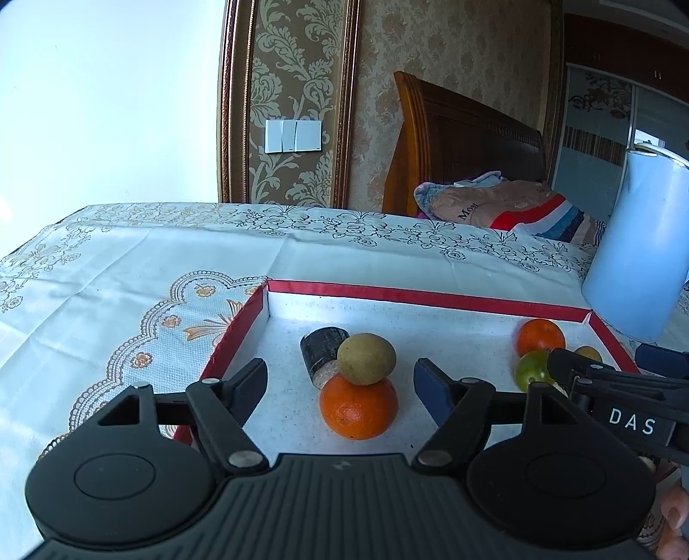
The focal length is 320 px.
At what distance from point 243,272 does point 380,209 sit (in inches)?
38.52

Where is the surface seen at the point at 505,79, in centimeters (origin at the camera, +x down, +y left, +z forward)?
(-124.9, -98.9, 146.0)

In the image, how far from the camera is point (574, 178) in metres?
2.666

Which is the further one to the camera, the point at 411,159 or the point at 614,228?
the point at 411,159

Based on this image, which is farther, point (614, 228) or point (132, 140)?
point (132, 140)

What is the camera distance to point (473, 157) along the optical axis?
130.5 centimetres

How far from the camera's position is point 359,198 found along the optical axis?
113.4 centimetres

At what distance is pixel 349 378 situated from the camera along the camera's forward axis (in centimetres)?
16.3

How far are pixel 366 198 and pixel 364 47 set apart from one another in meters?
0.559

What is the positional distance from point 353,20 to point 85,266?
3.109 ft

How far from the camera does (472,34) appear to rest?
3.689ft

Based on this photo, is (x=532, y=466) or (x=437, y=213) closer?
(x=532, y=466)

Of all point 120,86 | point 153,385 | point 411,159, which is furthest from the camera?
point 411,159

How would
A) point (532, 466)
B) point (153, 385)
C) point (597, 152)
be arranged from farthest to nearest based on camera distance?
point (597, 152) > point (153, 385) > point (532, 466)

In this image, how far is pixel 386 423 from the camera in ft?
0.537

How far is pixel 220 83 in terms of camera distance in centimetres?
61.2

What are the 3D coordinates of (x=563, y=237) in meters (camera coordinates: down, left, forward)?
(-0.228, -1.033, 1.234)

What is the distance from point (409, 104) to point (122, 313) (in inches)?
42.32

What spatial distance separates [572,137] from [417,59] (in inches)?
109.20

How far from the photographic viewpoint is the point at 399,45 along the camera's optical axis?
36.47 inches

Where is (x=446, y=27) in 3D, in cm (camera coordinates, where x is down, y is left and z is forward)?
(-112.8, -45.8, 101.0)

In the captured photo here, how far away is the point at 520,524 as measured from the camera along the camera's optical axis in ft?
0.121

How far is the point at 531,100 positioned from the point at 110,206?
2.590 metres
